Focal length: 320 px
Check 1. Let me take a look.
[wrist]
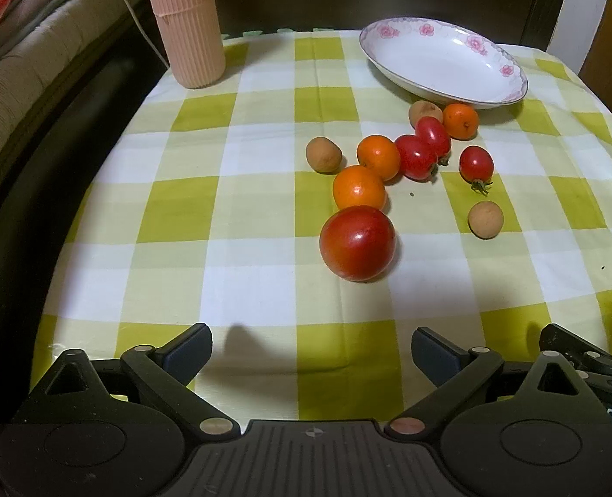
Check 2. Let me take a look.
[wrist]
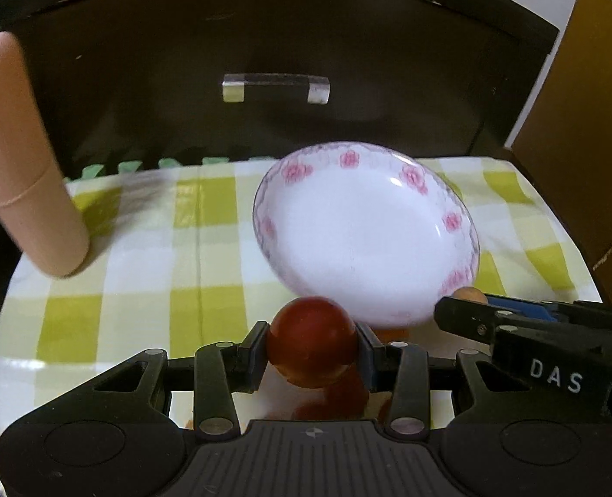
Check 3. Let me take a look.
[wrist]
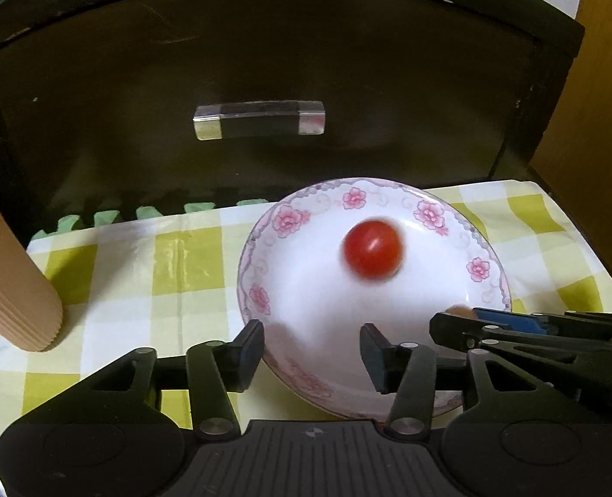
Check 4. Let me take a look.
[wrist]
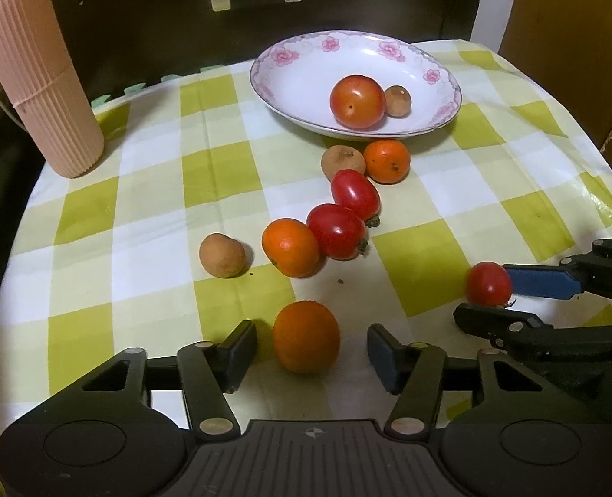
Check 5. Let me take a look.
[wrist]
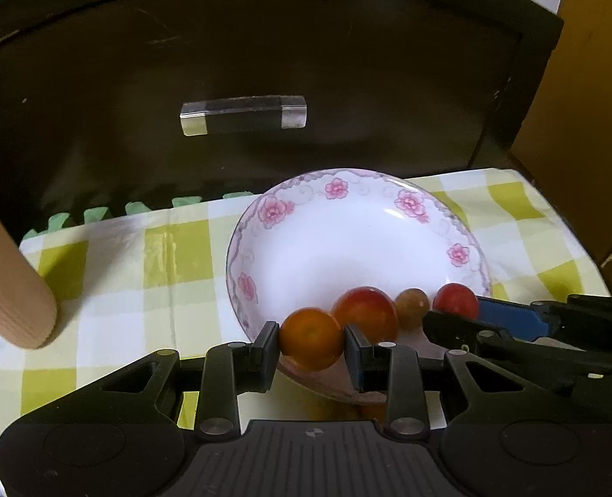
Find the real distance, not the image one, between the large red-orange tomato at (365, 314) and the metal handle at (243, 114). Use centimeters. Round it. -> It's about 16 centimetres.
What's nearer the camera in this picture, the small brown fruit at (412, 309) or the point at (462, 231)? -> The nearer one is the small brown fruit at (412, 309).
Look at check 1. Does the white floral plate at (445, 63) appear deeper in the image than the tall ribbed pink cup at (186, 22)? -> Yep
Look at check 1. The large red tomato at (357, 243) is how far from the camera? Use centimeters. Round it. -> 17 centimetres or so.
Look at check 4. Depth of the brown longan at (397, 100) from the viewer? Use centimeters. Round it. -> Somewhere near 24 centimetres.
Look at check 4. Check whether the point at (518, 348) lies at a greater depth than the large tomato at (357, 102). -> Nope
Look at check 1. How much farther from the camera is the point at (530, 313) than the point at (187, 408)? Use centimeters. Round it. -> Estimated 11 centimetres.
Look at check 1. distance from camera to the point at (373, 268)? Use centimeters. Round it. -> I'd estimate 17 centimetres.
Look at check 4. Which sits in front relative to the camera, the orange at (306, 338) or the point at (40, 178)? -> The orange at (306, 338), I think.
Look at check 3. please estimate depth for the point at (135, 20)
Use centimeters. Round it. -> That's 15 centimetres.
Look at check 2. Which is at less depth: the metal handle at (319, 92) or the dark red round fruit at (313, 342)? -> It's the dark red round fruit.
